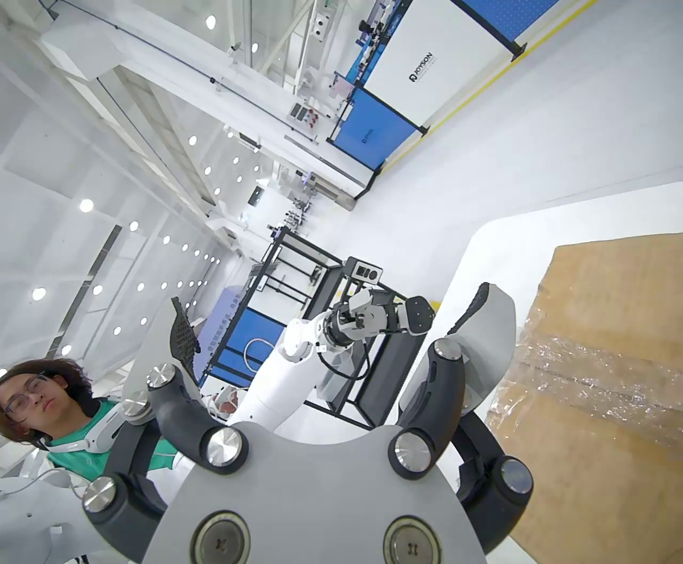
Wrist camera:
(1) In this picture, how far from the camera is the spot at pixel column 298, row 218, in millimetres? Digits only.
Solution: 5492
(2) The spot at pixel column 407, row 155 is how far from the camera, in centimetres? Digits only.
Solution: 368.0
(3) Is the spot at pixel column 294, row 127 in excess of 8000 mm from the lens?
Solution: no
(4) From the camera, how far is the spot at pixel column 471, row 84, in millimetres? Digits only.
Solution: 2676
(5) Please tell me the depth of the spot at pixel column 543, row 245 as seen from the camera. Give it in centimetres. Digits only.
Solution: 40.6
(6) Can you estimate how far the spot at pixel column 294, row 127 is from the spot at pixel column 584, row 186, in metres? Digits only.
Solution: 4.388
